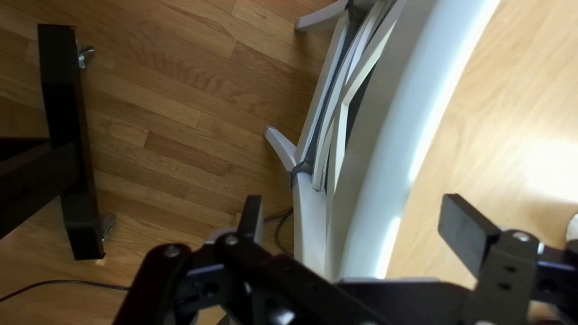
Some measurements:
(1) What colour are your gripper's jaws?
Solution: Black
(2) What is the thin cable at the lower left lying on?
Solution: The floor
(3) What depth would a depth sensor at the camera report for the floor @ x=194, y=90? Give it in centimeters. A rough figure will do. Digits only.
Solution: 99
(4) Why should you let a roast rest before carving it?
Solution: Resting helps the meat keep its juices when it is cut.
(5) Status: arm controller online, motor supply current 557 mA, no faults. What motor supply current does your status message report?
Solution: The motor supply current is 557 mA.
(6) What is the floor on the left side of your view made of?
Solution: Wooden planks
